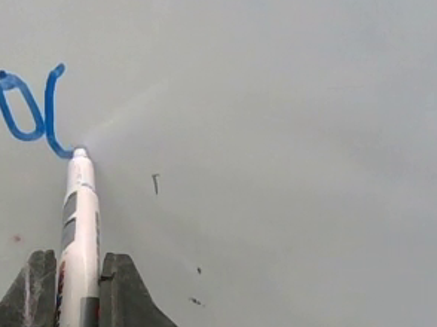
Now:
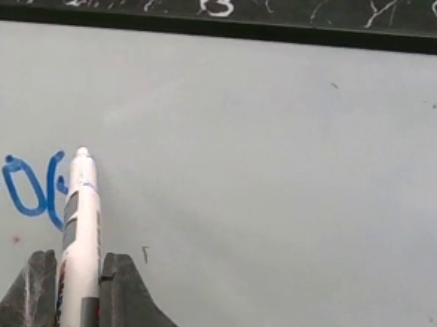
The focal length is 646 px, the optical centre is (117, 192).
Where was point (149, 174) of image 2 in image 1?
[162, 93]
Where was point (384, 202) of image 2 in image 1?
[432, 125]
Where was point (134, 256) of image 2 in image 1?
[143, 188]
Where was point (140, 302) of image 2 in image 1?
on the gripper
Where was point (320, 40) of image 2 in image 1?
out of view
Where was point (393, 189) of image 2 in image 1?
out of view
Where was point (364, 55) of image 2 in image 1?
out of view
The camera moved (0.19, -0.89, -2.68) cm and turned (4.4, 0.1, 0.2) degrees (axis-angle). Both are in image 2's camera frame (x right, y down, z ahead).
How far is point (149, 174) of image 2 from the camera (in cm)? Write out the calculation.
Same point in image 1: (162, 93)
Lens distortion: small
Corrected for the turn = (162, 93) rotated by (-4.4, -0.1, -0.2) degrees = (160, 143)
Parallax in y = 143 − 174 = -31 px
Pixels from centre = 143 − 192 = -49 px
Depth = (focal length × move down − pixels from centre × move ahead) / parallax = (646 × (-0.89) − (-49) × (-2.68)) / (-31) = (-574.94 − 131.32) / (-31) = -706.26 / (-31) = 22.8 cm
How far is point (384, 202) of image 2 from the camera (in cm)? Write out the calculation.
Same point in image 1: (432, 125)
Lens distortion: small
Corrected for the turn = (432, 125) rotated by (-4.4, -0.1, -0.2) degrees = (429, 174)
Parallax in x = 429 − 384 = 45 px
Pixels from centre = 429 − 117 = 312 px
Depth = (focal length × move right − pixels from centre × move ahead) / parallax = (646 × 0.19 − 312 × (-2.68)) / 45 = (122.74 − (-836.16)) / 45 = 958.9 / 45 = 21.3 cm
